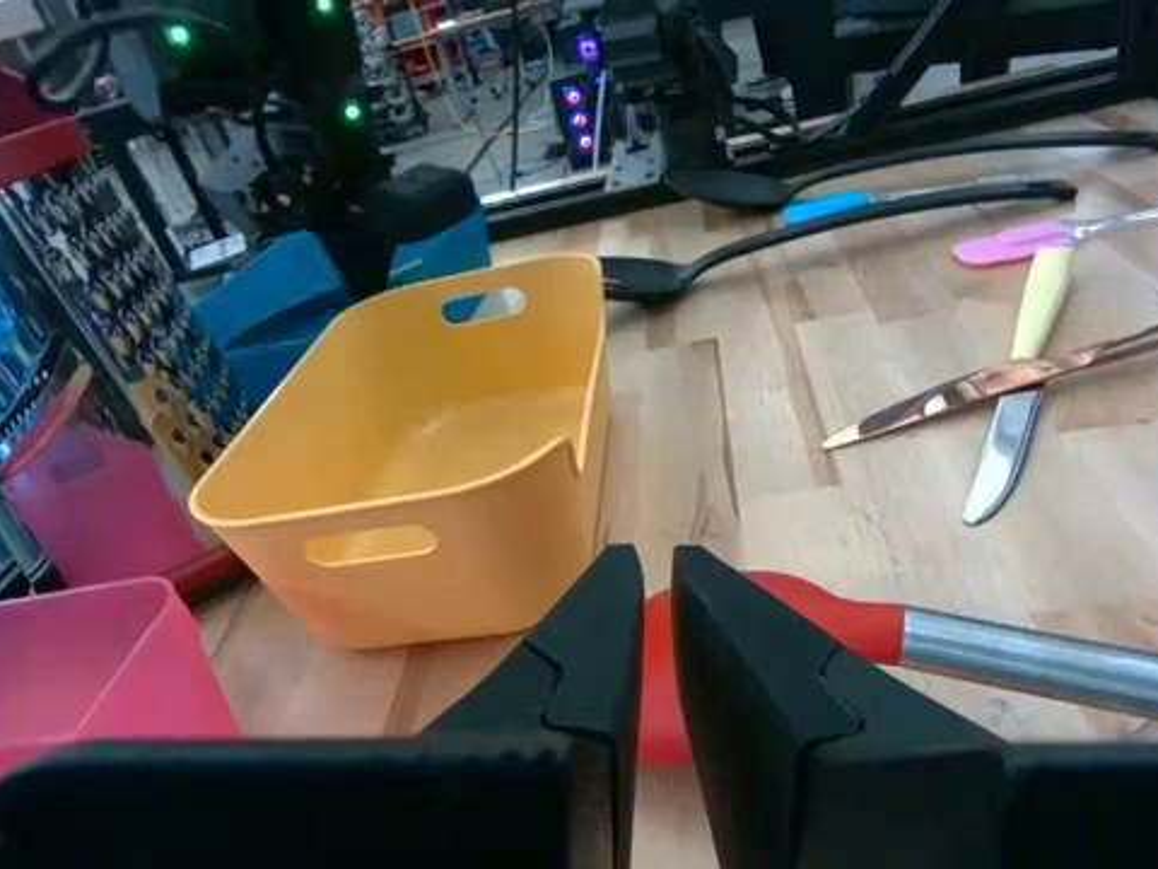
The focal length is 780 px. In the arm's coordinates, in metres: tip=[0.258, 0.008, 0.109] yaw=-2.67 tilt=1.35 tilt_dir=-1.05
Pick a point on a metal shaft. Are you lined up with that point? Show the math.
Metal shaft: pixel (1110, 667)
Where the gripper would land if lowered straight down: below the image
Offset right in the image ≈ 0.097 m
Offset up in the image ≈ 0.046 m
Image right, in the arm's axes = (cos(yaw), sin(yaw)) = (cos(-2.67), sin(-2.67)) = (-0.891, -0.454)
Image up, in the arm's axes = (-sin(yaw), cos(yaw)) = (0.454, -0.891)
Move = offset right * image right + offset up * image up = 0.097 * (-0.891, -0.454) + 0.046 * (0.454, -0.891) = (-0.066, -0.085) m
New position = tip + move = (0.258, 0.008) + (-0.066, -0.085) = (0.192, -0.077) m
Distance to move = sqrt((-0.066)^2 + (-0.085)^2) = 0.108 m
Lined up (within 0.02 m)? 0.108 >= 0.02, so no
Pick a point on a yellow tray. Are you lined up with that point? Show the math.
Yellow tray: pixel (466, 503)
Where the gripper would land if lowered straight down: below the image
Offset right in the image ≈ -0.068 m
Offset up in the image ≈ 0.127 m
Image right, in the arm's axes = (cos(yaw), sin(yaw)) = (cos(-2.67), sin(-2.67)) = (-0.891, -0.454)
Image up, in the arm's axes = (-sin(yaw), cos(yaw)) = (0.454, -0.891)
Move = offset right * image right + offset up * image up = -0.068 * (-0.891, -0.454) + 0.127 * (0.454, -0.891) = (0.118, -0.082) m
New position = tip + move = (0.258, 0.008) + (0.118, -0.082) = (0.376, -0.074) m
Distance to move = sqrt(0.118^2 + (-0.082)^2) = 0.144 m
Lined up (within 0.02 m)? 0.144 >= 0.02, so no
